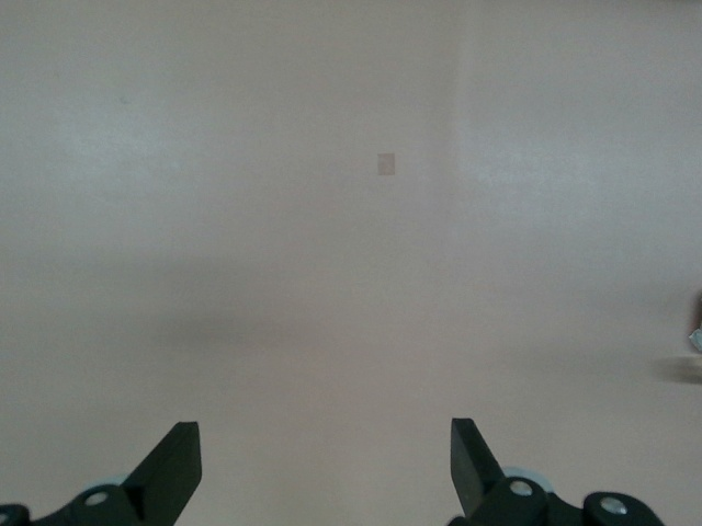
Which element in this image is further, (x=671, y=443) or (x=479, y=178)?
(x=671, y=443)

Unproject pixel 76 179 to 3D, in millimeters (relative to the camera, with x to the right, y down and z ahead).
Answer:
(-392, -125, 594)

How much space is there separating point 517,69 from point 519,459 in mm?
570

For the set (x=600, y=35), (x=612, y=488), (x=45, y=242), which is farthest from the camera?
(x=612, y=488)

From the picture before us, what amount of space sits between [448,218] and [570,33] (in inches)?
11.58

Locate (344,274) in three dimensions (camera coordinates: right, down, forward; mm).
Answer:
(-14, 10, 610)

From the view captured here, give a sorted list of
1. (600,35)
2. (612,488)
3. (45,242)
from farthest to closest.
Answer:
(612,488), (45,242), (600,35)

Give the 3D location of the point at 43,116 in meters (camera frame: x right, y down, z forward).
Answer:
(-0.431, -0.209, 0.583)

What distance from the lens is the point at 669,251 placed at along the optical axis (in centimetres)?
60.4

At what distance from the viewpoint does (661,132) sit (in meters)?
0.582

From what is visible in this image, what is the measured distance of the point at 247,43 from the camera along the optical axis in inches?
22.39

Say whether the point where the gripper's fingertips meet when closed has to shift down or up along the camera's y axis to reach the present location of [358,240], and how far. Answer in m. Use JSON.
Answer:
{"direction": "up", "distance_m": 0.101}

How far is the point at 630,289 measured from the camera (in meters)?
0.612

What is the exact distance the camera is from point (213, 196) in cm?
59.7

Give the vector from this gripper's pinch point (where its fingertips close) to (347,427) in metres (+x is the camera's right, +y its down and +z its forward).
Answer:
(-0.001, 0.180, 0.477)

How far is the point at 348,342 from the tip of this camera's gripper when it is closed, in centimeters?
46.2

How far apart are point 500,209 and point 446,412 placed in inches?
12.19

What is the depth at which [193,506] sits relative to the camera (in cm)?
66.0

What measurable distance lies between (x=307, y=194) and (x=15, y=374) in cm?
51.6

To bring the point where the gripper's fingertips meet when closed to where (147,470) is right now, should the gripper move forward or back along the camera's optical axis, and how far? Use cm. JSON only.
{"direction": "back", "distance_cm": 4.9}

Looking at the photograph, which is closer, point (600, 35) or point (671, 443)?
point (600, 35)

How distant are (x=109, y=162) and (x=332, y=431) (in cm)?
50.5

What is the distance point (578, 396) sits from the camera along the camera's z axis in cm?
63.4

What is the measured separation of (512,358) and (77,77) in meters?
0.731

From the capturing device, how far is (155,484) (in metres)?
0.116

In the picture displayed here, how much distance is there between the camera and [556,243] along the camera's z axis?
60.4cm

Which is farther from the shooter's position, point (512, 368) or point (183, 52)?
point (512, 368)
